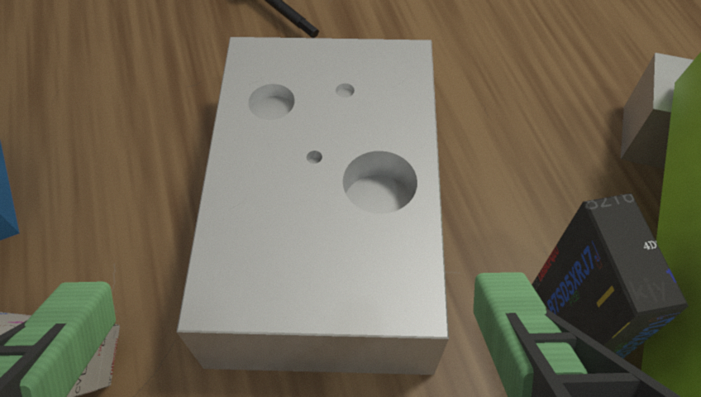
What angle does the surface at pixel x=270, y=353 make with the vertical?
about 0 deg
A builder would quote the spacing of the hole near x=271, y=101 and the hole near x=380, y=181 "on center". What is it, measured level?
about 0.055m
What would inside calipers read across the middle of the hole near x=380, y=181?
about 0.026m
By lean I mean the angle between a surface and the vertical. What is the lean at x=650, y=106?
about 1 deg
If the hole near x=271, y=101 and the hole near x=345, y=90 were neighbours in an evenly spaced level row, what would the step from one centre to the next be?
about 0.029m
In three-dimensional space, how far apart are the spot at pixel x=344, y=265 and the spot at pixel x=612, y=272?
about 0.080m
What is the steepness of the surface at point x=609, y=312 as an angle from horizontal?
about 90 deg
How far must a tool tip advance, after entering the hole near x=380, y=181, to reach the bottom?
about 0.016m
